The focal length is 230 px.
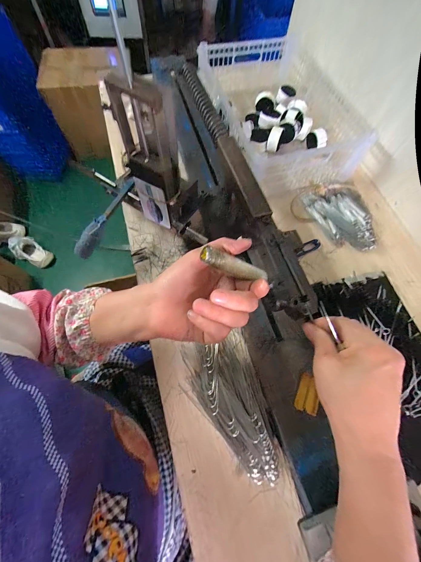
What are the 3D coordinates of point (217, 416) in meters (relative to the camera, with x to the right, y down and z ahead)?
(0.011, 0.206, 0.346)

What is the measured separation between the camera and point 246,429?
1.100 ft

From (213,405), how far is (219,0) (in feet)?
7.82

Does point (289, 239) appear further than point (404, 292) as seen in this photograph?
No

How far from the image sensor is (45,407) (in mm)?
186

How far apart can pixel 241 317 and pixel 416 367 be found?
14.33 inches

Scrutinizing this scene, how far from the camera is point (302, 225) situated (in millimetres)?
496

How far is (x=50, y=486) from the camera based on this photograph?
0.16 metres

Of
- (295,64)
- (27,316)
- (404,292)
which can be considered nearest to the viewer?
(27,316)

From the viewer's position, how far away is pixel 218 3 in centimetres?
154.5

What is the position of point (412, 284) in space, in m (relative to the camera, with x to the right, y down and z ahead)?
(0.409, 0.006, 0.461)

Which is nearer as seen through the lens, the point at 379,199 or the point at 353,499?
the point at 353,499

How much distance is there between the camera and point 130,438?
26.7 cm

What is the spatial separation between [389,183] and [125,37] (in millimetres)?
1681

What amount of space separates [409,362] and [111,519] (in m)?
0.46

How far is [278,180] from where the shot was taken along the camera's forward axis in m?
0.48

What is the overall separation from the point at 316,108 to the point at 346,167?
173 mm

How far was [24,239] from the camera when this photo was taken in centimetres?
111.7

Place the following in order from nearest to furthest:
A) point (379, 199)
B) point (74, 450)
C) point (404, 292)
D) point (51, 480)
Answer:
point (51, 480)
point (74, 450)
point (404, 292)
point (379, 199)

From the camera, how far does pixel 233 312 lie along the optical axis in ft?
0.68

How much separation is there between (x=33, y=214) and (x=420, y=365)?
5.103 feet

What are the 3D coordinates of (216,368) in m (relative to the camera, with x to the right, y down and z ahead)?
(0.009, 0.144, 0.376)
